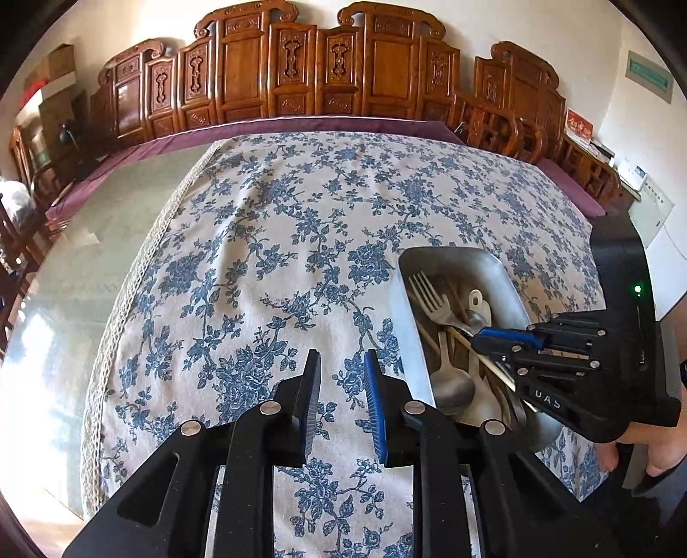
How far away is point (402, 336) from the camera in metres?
0.227

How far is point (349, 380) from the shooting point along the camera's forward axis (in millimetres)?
223

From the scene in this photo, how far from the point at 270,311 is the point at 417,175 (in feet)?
1.246

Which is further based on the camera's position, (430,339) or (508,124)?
(508,124)

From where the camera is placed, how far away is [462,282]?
289 millimetres

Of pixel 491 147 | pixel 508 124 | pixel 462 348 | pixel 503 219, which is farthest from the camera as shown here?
pixel 491 147

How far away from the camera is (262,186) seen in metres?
0.400

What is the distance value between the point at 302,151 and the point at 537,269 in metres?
0.496

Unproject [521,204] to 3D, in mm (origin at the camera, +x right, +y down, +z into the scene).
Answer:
(380, -187, 447)

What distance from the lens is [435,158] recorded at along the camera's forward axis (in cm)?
52.5

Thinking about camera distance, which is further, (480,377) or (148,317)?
(148,317)

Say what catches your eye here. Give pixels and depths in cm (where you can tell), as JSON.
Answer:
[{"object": "steel tray", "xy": [406, 309], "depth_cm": 21.3}, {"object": "blue floral tablecloth", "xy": [279, 241], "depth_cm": 32.5}, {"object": "glass-topped table", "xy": [77, 266]}, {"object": "fork", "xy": [430, 296], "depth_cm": 25.9}]

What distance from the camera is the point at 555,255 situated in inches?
13.97

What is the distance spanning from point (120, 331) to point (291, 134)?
0.572 meters

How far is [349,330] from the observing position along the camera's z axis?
0.830 feet

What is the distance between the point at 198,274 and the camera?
28.6 cm

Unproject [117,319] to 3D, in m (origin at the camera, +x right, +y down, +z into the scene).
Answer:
(-0.279, 0.034, 0.236)

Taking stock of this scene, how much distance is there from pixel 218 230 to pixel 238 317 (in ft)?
0.501
